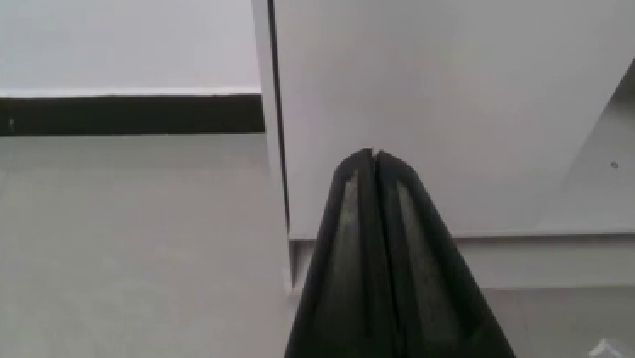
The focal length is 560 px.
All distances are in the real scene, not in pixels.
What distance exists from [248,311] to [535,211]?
1.165ft

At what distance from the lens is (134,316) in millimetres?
673

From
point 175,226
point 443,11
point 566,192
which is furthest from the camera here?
point 175,226

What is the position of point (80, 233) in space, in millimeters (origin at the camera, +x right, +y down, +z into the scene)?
(-316, 72, 735)

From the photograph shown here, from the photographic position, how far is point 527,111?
0.44 m

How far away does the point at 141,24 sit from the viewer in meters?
0.69

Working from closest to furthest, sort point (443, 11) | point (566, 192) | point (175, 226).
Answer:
point (443, 11) → point (566, 192) → point (175, 226)

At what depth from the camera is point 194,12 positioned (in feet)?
2.25

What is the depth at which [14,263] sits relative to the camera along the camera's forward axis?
27.90 inches

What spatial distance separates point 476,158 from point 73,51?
0.53 m

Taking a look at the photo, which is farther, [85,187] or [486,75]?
[85,187]

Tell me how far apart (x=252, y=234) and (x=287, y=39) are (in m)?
0.41

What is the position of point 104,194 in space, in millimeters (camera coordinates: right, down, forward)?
(-296, 21, 768)

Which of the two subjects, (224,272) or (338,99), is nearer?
(338,99)

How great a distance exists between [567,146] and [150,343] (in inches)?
19.87

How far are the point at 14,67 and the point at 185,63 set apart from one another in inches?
8.85

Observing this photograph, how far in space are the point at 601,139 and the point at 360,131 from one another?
365 mm

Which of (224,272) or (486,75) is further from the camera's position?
(224,272)

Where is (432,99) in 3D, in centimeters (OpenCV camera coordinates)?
(8.7, -6.1, 42.7)

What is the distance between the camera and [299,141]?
1.489 feet

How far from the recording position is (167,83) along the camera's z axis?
2.518ft

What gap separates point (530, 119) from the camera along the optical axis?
17.68 inches

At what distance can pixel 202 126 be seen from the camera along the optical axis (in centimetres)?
81.3
